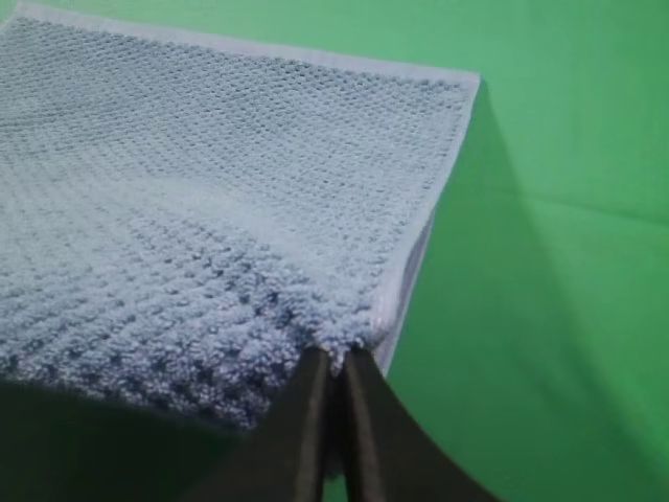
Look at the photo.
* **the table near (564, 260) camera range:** 0.345 meters.
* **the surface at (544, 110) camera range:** 0.380 meters.
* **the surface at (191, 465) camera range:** 0.301 meters.
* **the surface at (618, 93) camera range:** 0.379 meters.
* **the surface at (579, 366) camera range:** 0.324 meters.
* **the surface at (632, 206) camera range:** 0.352 meters.
